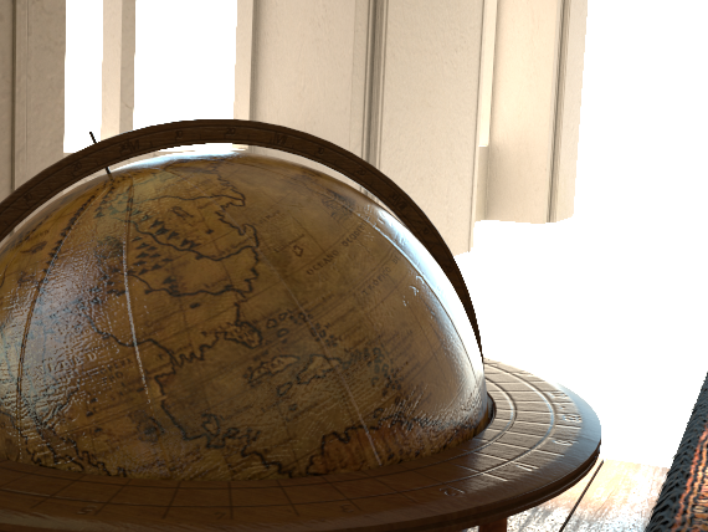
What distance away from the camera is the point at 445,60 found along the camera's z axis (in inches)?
441

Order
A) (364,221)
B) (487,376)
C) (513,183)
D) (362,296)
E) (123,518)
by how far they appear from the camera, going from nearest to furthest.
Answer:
(123,518)
(362,296)
(364,221)
(487,376)
(513,183)

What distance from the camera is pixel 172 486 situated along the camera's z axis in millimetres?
1402

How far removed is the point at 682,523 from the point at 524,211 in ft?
42.5

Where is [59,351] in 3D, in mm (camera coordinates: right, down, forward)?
(-392, 113, 1496)

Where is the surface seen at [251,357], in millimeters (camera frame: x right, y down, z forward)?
(-135, 121, 1470)

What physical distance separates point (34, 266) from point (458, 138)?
1051cm

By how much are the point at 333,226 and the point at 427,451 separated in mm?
356

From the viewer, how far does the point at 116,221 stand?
1594 mm

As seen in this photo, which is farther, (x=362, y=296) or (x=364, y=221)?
(x=364, y=221)

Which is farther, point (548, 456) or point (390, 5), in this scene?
point (390, 5)

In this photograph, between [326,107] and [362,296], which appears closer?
[362,296]

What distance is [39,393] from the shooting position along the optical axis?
1.49m

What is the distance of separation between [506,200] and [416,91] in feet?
21.8

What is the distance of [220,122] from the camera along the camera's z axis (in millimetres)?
1807

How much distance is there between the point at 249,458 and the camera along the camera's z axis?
1.45m

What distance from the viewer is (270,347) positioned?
1.48 meters

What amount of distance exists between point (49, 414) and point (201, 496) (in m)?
0.26

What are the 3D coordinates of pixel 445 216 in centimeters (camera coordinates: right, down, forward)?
(97, -52, 1169)

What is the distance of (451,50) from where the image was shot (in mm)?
11355

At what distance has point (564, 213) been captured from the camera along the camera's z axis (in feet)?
58.2

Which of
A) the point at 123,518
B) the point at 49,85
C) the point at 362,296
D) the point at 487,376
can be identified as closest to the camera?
the point at 123,518

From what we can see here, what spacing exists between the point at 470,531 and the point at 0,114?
2.88 meters
